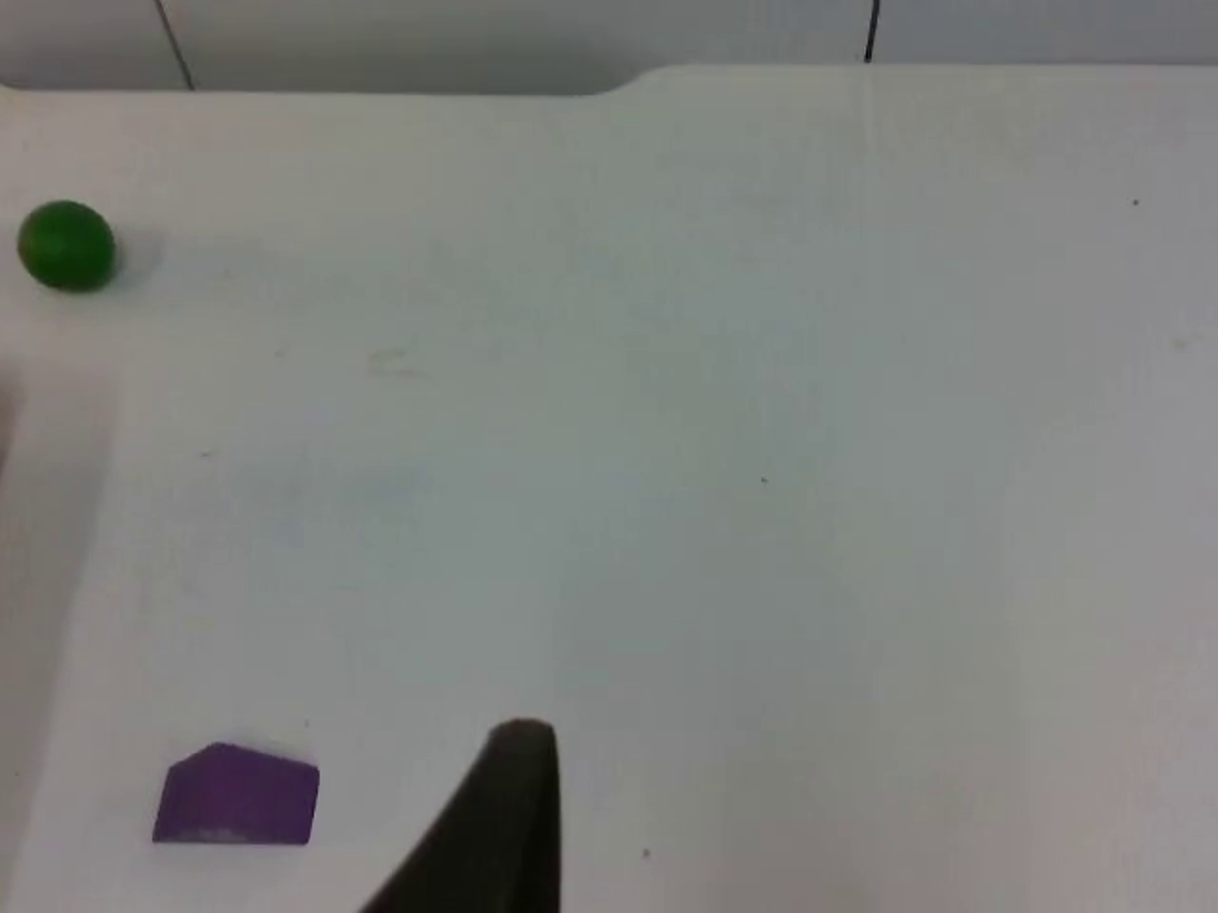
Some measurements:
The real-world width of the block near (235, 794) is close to 3 centimetres.
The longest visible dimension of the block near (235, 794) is 6 centimetres.
